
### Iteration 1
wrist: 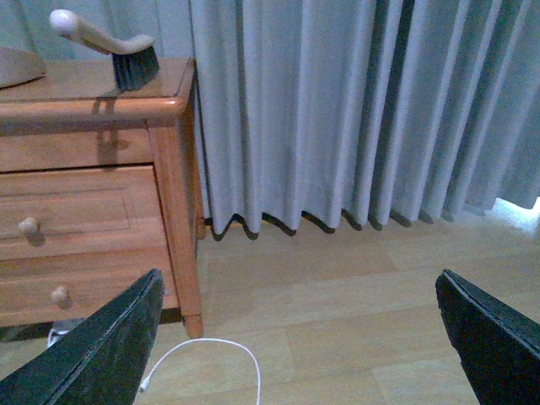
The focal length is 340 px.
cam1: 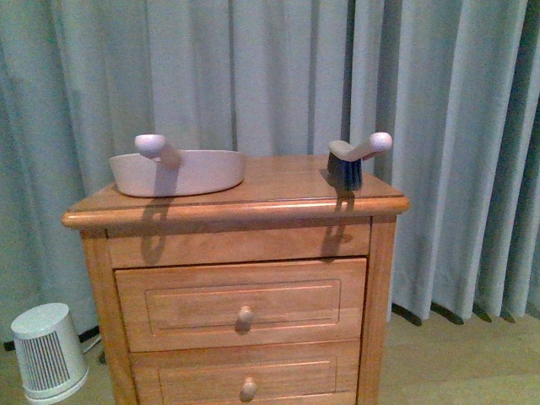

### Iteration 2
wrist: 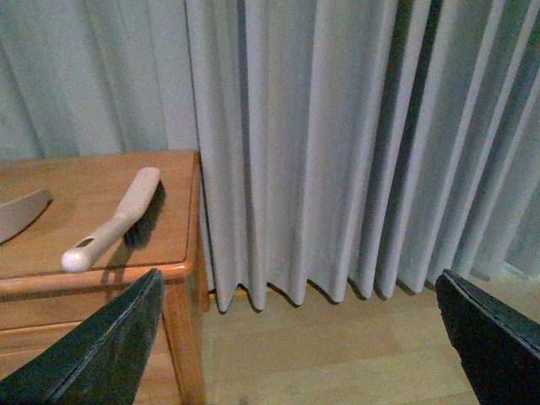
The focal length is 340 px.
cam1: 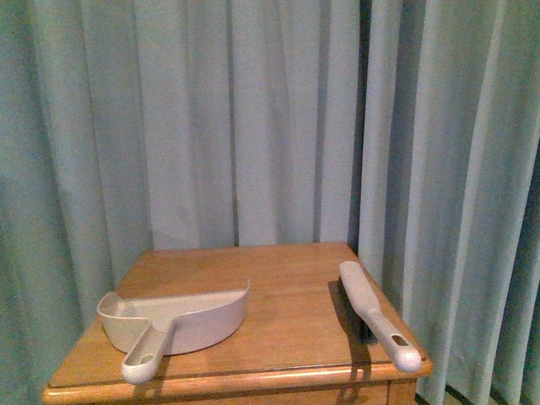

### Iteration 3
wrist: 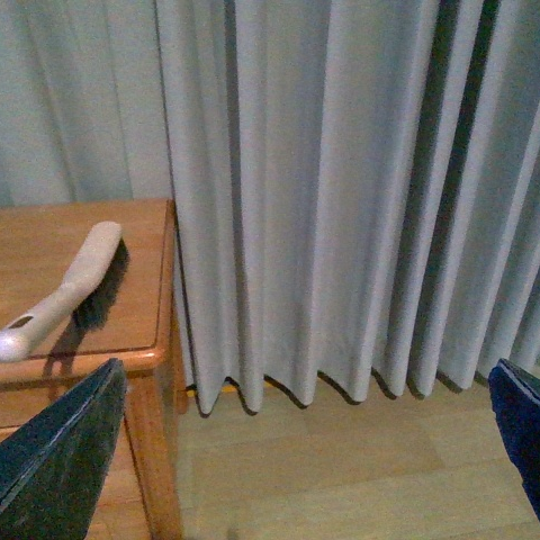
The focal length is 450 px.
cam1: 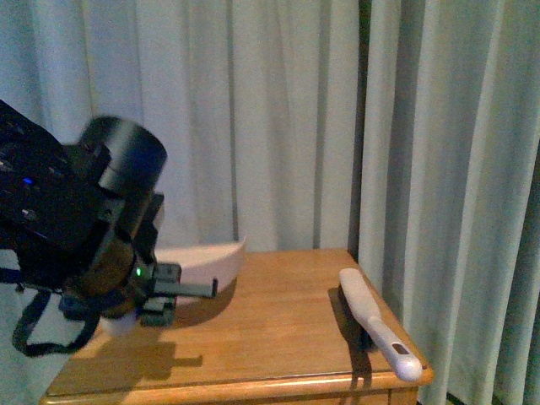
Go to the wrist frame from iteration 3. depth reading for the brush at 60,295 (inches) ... 14.8
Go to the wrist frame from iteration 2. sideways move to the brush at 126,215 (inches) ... left by 7.1
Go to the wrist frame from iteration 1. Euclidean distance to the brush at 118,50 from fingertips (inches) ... 17.7
